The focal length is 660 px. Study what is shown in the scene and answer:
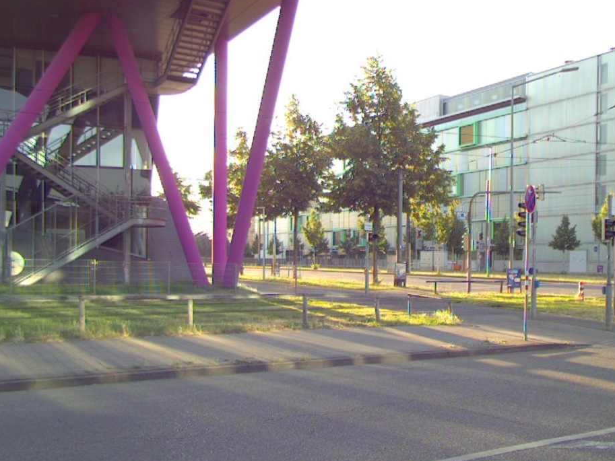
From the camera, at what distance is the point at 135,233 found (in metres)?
36.5

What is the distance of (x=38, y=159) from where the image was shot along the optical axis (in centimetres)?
3513

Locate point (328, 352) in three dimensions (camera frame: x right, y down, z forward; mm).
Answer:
(353, 1956, 10961)

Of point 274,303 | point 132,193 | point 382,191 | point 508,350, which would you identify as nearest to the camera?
point 508,350

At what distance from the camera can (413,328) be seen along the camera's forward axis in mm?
14464

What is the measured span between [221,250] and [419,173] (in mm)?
12491

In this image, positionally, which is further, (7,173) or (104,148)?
(104,148)

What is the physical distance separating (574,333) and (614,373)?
6172 mm

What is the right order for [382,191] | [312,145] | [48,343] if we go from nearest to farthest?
[48,343], [382,191], [312,145]

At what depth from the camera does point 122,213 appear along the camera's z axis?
3322 centimetres

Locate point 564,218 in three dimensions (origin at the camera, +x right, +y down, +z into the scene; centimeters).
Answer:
(3104, -137, 7875)

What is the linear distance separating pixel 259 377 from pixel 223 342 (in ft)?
9.01

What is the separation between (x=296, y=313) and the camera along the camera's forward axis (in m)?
18.2

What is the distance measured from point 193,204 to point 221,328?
6347 cm

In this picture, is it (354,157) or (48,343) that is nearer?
(48,343)

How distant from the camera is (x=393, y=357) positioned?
11.2m

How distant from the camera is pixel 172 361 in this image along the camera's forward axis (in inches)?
381

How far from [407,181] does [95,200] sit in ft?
55.7

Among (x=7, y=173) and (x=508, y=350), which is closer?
(x=508, y=350)

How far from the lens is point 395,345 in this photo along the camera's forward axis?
11874mm

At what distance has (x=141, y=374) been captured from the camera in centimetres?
933

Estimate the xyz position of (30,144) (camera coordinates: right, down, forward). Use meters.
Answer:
(-12.75, -3.78, 31.50)

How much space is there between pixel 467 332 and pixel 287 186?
33746mm
